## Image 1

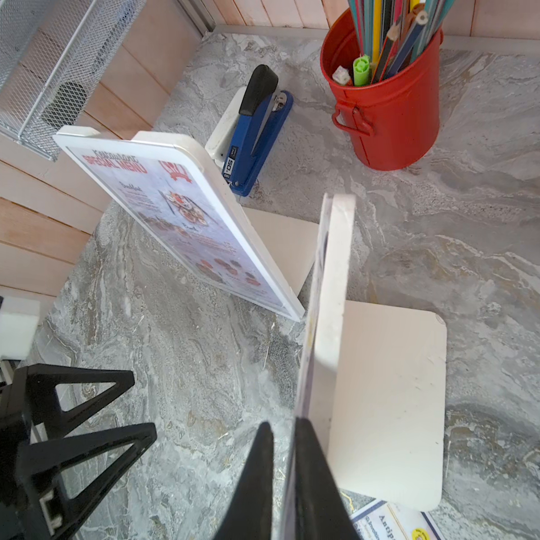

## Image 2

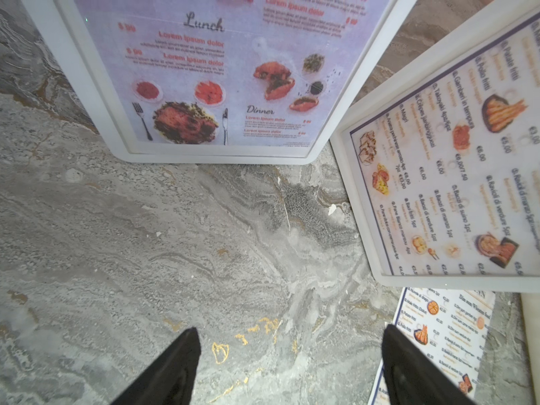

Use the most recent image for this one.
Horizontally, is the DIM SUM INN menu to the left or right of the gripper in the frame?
Right
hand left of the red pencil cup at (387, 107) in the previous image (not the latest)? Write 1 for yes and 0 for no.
1
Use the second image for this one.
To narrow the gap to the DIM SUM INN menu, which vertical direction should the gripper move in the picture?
Up
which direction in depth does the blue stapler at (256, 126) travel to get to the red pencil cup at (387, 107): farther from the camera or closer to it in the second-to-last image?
Closer
